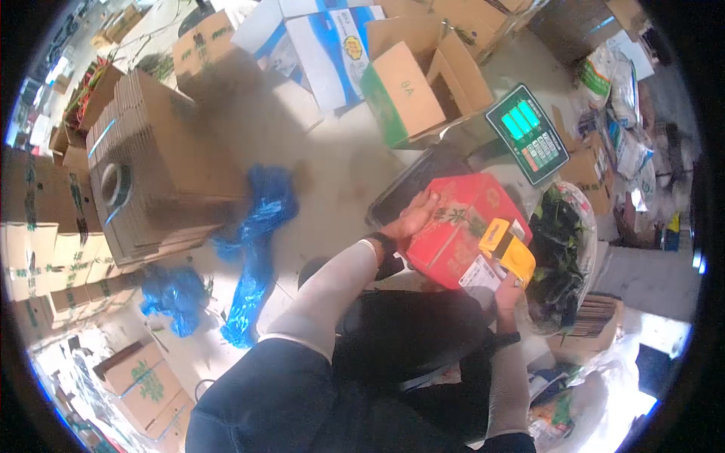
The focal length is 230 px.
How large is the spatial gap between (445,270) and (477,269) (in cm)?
8.4

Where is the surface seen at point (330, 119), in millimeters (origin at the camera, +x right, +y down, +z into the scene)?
(-81, -322, 750)

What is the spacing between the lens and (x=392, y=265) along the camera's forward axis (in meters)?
0.47

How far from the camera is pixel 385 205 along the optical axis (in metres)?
0.62

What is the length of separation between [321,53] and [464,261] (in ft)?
2.32

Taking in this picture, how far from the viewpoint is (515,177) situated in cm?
78.1

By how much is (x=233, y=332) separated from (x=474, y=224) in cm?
82.3

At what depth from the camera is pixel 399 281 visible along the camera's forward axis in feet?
2.42

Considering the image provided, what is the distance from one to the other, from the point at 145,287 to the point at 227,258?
44.9 cm

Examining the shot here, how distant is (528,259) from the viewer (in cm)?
34.7

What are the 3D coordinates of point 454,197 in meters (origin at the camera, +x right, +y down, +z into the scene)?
(0.217, -0.036, 0.472)

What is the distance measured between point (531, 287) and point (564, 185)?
405mm

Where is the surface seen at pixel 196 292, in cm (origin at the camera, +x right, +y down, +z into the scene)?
(-58.0, 29.0, 67.2)

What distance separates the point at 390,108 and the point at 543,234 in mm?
682

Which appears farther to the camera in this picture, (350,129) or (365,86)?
(350,129)

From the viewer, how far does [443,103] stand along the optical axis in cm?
70.2

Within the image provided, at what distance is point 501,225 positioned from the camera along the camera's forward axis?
0.35 meters

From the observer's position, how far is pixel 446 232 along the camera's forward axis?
0.42m

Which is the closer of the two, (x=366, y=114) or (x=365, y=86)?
(x=365, y=86)

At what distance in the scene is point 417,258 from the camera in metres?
0.46
